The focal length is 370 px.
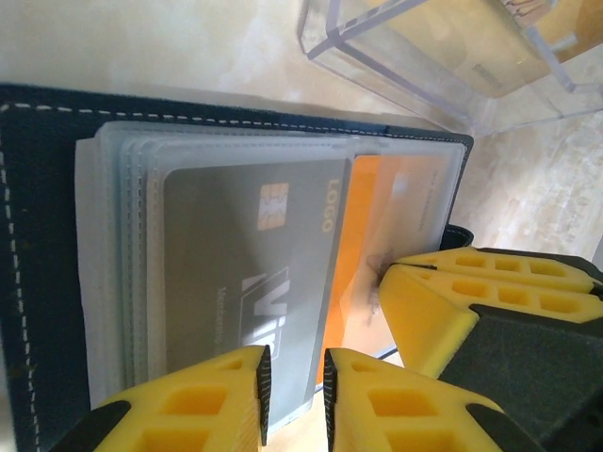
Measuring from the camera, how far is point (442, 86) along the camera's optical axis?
0.137 metres

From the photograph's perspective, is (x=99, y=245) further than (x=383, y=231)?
No

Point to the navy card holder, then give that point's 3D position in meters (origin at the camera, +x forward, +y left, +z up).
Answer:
(38, 234), at (0.067, 0.047, -0.001)

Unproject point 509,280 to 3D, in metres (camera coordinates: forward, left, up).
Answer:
(0.123, -0.071, -0.017)

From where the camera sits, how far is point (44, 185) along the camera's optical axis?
0.065m

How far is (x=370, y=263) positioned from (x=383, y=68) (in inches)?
2.51

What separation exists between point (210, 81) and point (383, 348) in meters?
0.131

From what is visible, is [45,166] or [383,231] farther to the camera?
[383,231]

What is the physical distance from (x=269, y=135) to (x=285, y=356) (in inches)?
2.50

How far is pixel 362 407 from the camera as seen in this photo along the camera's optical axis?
0.203 ft

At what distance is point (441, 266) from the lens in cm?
13.1

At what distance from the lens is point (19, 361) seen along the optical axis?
0.071 m

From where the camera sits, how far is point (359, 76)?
0.108 metres

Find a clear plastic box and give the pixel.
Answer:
(424, 56)

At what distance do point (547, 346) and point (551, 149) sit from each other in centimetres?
20.2

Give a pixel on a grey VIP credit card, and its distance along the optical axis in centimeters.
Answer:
(245, 273), 8.8 centimeters

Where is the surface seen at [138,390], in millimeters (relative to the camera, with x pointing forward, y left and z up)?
(67, 29, -29)

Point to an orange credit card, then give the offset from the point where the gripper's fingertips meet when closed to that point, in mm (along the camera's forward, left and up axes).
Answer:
[364,207], offset (22, -21, 41)

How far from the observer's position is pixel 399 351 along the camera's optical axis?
123 mm

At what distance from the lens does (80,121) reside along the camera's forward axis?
6.6 cm
